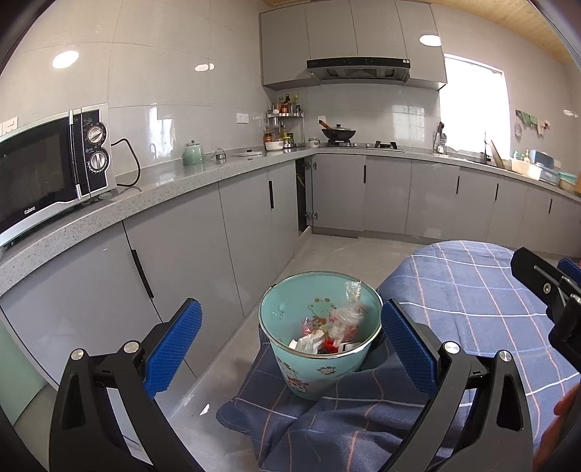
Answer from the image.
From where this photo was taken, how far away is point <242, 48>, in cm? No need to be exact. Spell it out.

One hundred forty-six centimetres.

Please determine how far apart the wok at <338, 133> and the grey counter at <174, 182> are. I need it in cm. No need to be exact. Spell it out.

One hundred sixty-five centimetres.

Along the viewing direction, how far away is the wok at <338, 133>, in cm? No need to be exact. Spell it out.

One hundred eighty-one centimetres.

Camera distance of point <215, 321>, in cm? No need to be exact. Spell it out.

Eighty-three centimetres.

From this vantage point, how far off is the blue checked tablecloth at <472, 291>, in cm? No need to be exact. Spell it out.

Thirty-four centimetres.

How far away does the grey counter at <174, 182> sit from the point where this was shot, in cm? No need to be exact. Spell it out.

Fifty-five centimetres.

